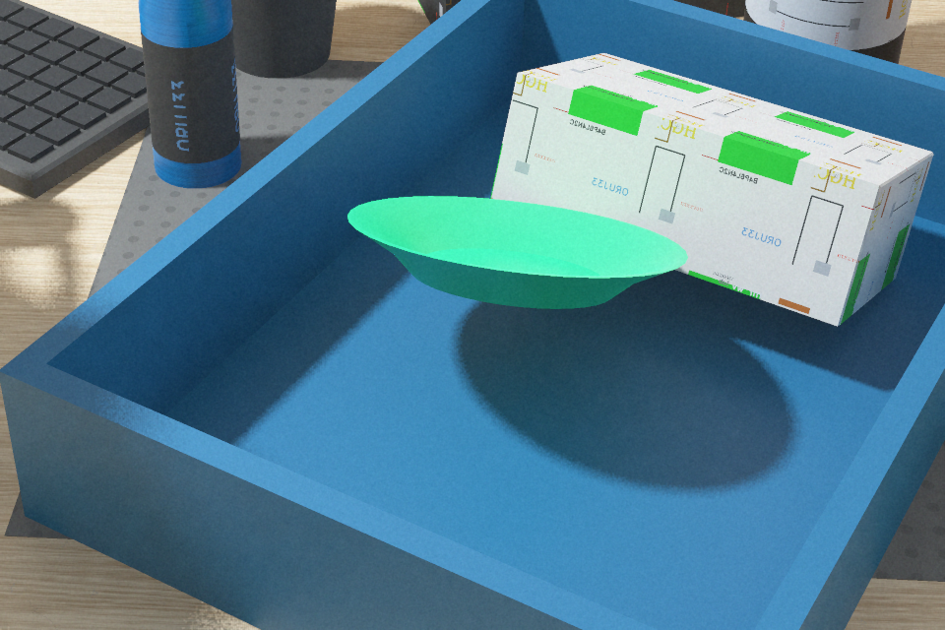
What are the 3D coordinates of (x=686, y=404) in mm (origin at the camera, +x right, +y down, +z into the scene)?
(92, 38, 740)

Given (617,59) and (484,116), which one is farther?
(484,116)

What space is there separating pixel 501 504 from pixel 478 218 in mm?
141

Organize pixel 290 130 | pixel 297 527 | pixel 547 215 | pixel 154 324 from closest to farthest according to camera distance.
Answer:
pixel 297 527
pixel 154 324
pixel 547 215
pixel 290 130

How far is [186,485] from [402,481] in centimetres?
11.3

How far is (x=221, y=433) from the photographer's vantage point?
0.716 metres

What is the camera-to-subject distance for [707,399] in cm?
74.3

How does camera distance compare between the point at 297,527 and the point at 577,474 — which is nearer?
the point at 297,527

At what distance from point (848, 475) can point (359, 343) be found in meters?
0.248

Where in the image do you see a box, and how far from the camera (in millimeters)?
(718, 179), 740 millimeters

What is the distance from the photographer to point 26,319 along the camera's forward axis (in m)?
0.777

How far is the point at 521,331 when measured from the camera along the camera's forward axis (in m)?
0.776

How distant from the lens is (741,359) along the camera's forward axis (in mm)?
764

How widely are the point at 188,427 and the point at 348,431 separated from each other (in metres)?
0.119

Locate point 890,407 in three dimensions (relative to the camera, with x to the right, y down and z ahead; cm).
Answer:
(15.4, 3.4, 63.2)

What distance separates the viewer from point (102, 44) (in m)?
0.938

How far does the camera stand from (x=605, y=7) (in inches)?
34.79

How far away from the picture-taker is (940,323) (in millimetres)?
672
